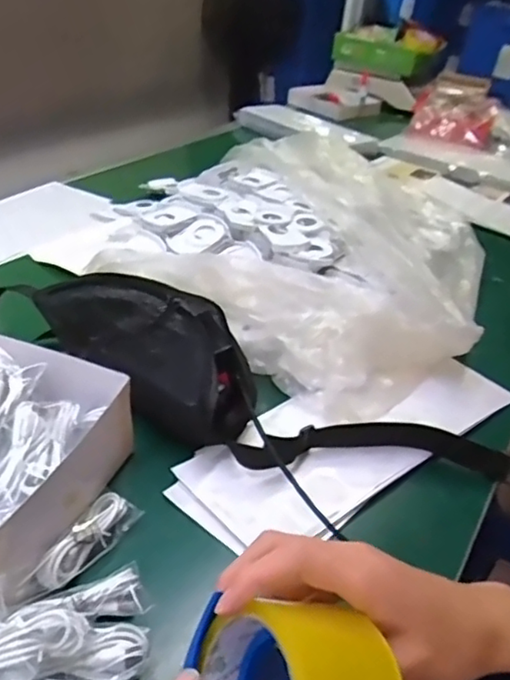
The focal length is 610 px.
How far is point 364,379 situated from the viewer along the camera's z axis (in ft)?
2.271

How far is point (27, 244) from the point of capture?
3.010 ft

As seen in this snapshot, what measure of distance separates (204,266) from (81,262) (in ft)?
0.755

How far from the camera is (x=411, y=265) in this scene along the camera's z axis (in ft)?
2.719

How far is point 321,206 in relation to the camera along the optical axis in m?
0.940

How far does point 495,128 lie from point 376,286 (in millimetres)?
1067

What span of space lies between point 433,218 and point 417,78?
1567 mm

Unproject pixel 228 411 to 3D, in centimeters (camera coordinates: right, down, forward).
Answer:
(-2.7, 7.4, 62.1)

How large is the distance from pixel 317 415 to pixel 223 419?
10.4 centimetres

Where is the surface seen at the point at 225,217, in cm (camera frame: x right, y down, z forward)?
(-4.3, -17.8, 91.2)

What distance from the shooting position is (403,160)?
158.4cm

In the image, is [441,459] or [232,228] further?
[232,228]

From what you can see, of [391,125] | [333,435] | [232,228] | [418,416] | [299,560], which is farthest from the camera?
[391,125]

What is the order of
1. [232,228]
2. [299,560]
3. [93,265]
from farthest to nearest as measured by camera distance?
[232,228]
[93,265]
[299,560]

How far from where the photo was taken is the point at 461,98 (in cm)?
168.2

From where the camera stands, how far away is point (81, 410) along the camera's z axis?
1.784 ft

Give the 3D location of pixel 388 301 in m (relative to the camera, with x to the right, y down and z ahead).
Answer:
(0.179, -0.051, 0.833)

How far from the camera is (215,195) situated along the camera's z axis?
986 millimetres

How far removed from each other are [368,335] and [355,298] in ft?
0.171

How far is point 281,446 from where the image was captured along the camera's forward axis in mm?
584

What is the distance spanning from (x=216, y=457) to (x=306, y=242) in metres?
0.384

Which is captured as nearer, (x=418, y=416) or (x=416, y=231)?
(x=418, y=416)

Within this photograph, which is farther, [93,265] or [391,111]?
[391,111]
